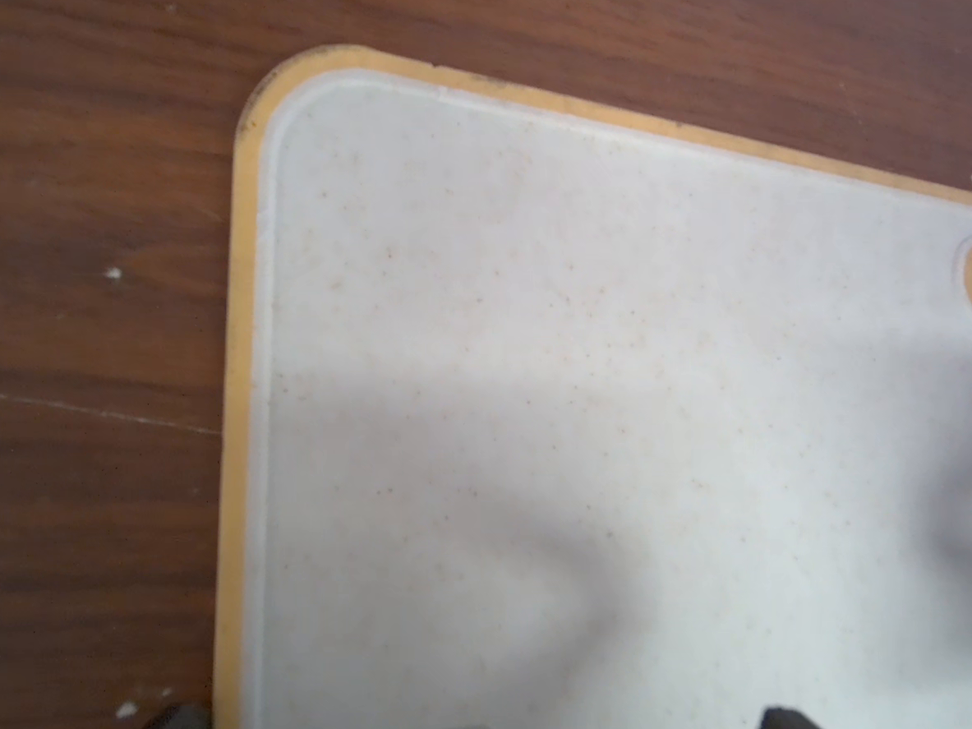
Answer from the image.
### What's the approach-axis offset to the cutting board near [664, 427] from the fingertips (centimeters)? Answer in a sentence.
The forward distance from the fingertips along the gripper's pointing direction to the cutting board near [664, 427] is 5.0 centimeters.

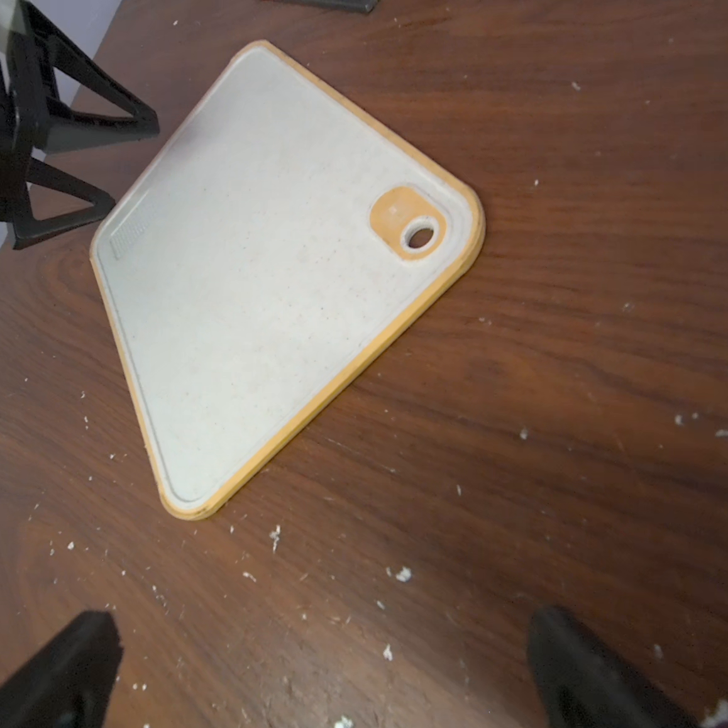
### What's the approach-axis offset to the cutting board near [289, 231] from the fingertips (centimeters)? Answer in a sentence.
The forward distance from the fingertips along the gripper's pointing direction to the cutting board near [289, 231] is 18.0 centimeters.

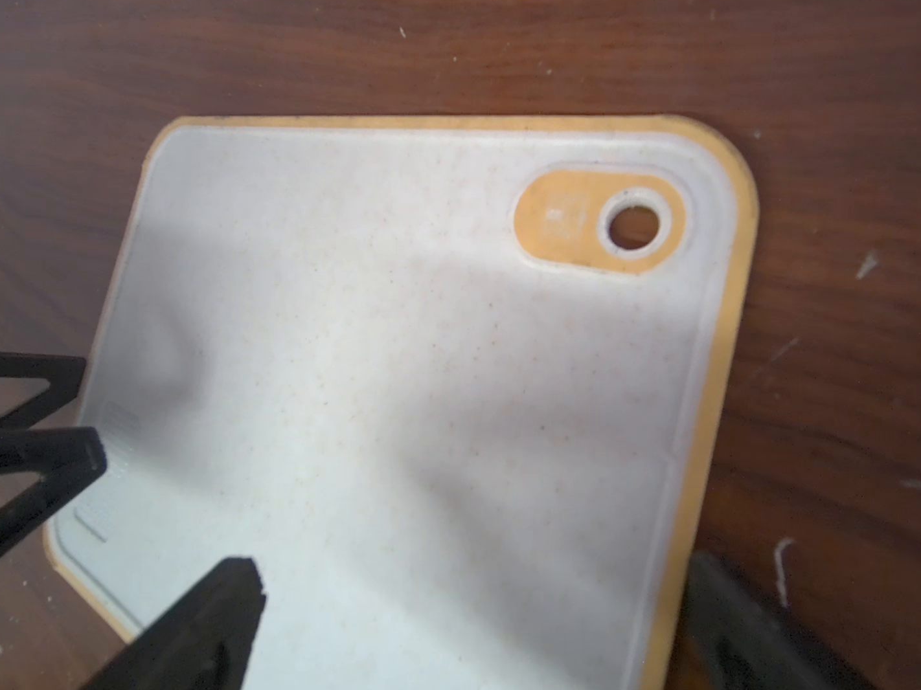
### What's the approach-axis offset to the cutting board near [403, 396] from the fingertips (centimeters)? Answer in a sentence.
The forward distance from the fingertips along the gripper's pointing direction to the cutting board near [403, 396] is 4.6 centimeters.

